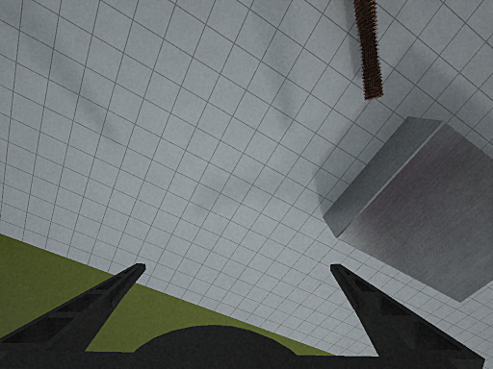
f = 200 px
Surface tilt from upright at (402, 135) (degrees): 0
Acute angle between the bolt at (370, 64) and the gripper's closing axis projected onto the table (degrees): 72
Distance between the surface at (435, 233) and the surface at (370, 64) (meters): 0.116
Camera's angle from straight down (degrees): 23
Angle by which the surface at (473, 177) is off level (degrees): 0
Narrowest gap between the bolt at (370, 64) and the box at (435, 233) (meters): 0.030
